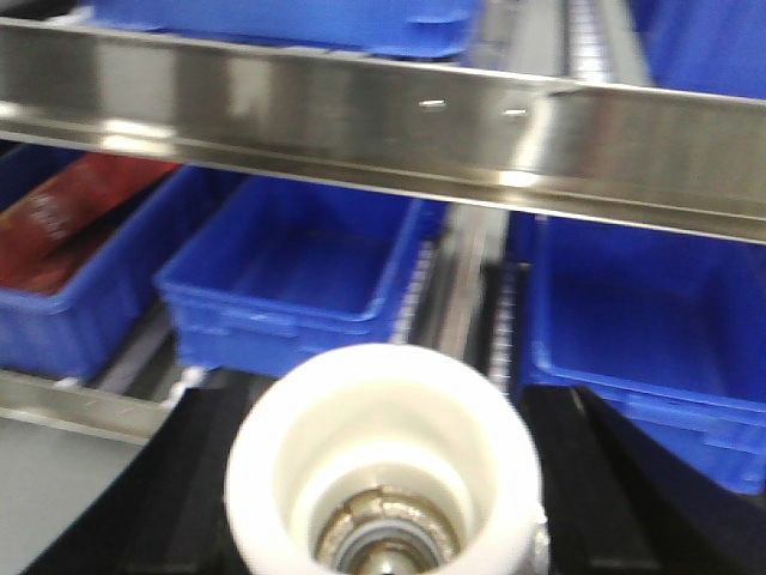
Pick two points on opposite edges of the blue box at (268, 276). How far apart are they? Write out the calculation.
Physical size: about 35.8 cm
Edge pixels: (168, 263), (403, 294)
Size in the image = sqrt((403 - 168)^2 + (294 - 263)^2) = 237 px
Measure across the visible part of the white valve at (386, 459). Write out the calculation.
Physical size: about 5.0 cm
Edge pixels: (230, 459), (536, 459)
Size in the image = 536 - 230 = 306 px
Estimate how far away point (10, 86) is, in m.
0.484
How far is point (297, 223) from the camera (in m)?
1.239
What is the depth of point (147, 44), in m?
0.433
